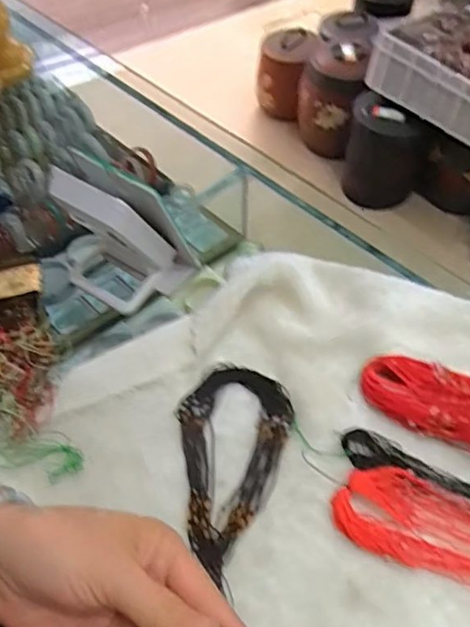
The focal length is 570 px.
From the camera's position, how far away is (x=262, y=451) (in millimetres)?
523

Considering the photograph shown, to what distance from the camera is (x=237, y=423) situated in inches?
21.37

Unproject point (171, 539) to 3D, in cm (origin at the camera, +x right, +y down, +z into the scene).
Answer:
(-3.1, 11.2, 26.7)

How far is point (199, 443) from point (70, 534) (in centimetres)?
29.3

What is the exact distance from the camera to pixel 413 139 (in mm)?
1944

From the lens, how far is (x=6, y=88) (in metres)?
0.92

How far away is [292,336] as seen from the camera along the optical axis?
0.59 meters

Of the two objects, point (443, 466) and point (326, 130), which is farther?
point (326, 130)

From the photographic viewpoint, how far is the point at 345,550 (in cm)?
46.9

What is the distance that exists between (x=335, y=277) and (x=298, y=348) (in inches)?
4.09

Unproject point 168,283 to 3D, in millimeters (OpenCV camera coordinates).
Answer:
(-80, -31, 680)

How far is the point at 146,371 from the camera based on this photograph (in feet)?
1.88

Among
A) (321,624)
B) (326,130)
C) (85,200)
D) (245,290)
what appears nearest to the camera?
(321,624)

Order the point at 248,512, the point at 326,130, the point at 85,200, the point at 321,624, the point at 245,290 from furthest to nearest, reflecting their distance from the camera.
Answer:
the point at 326,130
the point at 245,290
the point at 85,200
the point at 248,512
the point at 321,624

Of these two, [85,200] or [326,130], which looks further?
[326,130]

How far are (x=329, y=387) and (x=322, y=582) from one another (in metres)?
0.19

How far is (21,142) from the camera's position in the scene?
910 millimetres

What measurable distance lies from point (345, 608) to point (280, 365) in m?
0.24

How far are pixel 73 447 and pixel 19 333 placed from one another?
12.7 centimetres

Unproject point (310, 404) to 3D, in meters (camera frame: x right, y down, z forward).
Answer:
(0.072, 0.091, 0.550)

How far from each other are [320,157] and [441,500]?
1.88 meters

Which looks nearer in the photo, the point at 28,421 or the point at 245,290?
the point at 28,421

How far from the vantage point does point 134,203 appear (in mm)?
581
